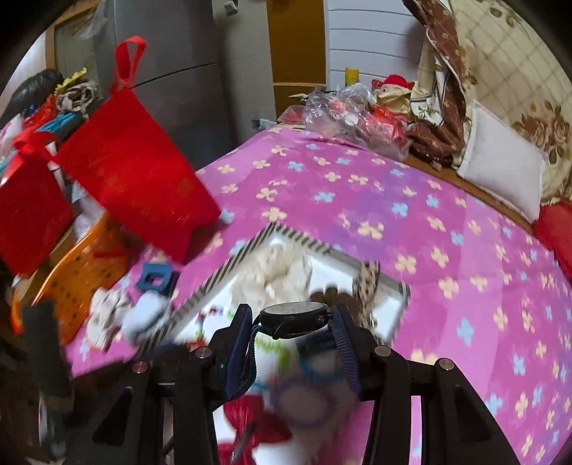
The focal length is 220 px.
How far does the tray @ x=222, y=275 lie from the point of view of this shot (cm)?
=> The camera is 28.9 cm from the tray @ x=222, y=275.
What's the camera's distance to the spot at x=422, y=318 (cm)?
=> 25.3 cm, roughly.
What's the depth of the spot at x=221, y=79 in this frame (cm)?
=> 94.3 cm.
